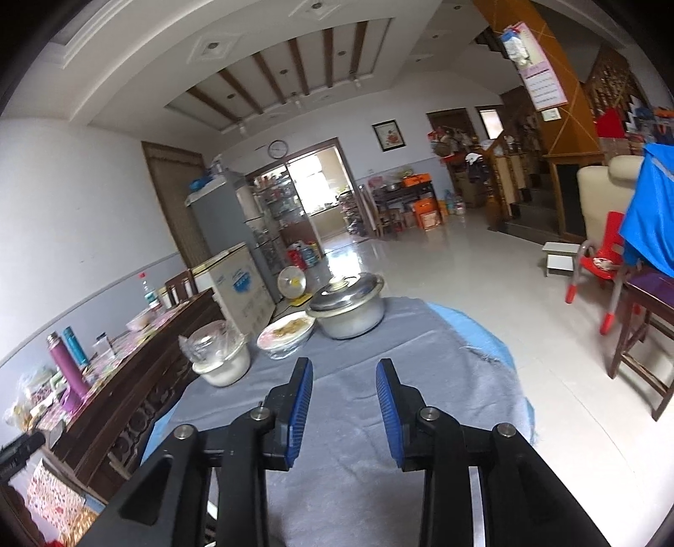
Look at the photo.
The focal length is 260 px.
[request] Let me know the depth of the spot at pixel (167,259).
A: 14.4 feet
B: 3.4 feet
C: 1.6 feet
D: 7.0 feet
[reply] D
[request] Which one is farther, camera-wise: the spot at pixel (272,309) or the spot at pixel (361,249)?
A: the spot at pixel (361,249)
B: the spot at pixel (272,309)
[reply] A
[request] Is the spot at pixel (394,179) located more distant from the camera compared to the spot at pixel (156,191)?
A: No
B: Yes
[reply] B
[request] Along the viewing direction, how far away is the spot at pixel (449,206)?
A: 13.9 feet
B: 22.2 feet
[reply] A
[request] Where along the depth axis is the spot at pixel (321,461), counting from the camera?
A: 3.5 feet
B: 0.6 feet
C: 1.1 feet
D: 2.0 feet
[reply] C
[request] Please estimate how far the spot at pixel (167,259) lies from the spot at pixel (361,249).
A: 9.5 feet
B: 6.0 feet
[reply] A
